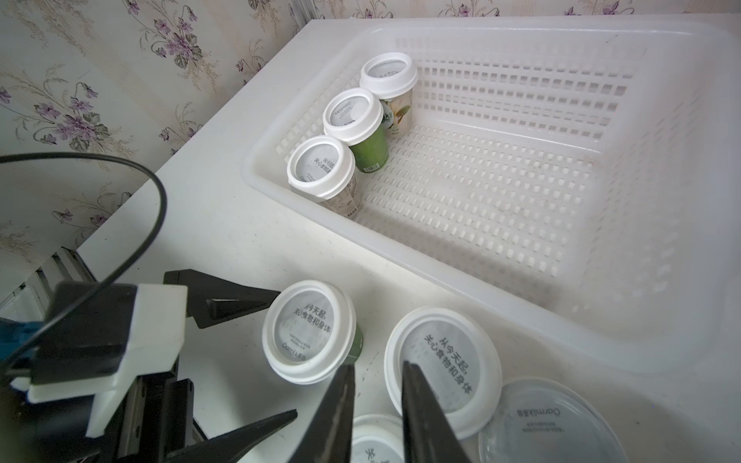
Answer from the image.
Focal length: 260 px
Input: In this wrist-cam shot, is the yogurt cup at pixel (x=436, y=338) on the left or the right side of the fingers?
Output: Right for the yogurt cup at pixel (x=436, y=338).
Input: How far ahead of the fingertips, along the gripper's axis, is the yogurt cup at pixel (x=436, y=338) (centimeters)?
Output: 6.5 centimeters in the pointing direction.
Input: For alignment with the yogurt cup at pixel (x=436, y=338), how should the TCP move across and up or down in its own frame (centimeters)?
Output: The gripper should go 4.3 centimeters to the right and 5.3 centimeters down.
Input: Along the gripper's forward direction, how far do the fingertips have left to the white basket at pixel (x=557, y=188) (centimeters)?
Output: 20.5 centimeters in the pointing direction.
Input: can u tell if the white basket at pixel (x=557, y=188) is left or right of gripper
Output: It's right for the white basket at pixel (x=557, y=188).
